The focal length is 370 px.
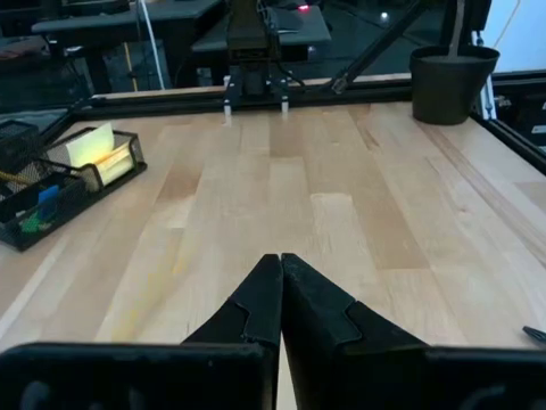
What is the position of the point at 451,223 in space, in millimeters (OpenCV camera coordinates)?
(181, 19, 390)

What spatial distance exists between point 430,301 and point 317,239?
0.378 feet

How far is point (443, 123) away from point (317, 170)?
24.3cm

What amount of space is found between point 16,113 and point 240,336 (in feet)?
13.19

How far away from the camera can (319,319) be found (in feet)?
0.22

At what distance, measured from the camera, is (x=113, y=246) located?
376 millimetres

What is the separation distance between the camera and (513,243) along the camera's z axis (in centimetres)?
36.3

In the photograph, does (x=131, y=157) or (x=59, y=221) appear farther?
(x=131, y=157)

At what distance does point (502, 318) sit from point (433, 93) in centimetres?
38.4

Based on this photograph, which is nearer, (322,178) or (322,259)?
(322,259)

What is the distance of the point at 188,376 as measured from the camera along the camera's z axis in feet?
0.11

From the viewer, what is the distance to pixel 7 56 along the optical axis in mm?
1737

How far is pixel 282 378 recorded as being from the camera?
9.96 inches

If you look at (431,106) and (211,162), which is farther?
(431,106)

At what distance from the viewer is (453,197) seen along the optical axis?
430 millimetres

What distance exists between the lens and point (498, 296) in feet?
1.01

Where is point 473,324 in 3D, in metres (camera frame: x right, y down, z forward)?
(0.151, 0.090, 0.288)
